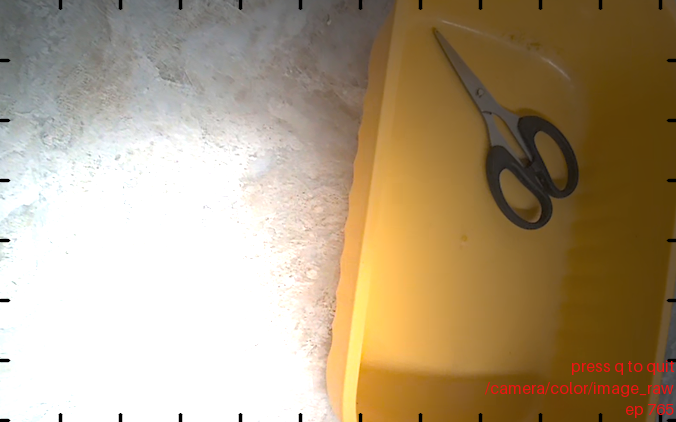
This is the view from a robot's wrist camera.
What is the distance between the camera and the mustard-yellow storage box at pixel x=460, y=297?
Looks like 10.2 in.

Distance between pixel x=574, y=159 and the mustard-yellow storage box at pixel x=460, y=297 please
I'd say 4.1 in.

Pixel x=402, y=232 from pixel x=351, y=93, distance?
Around 2.8 in, point to point.

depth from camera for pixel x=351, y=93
It's 9.9 in away.

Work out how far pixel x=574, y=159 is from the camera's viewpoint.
Pixel x=574, y=159 sits about 11.1 in away.

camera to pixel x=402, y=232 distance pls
It's roughly 9.9 in from the lens.

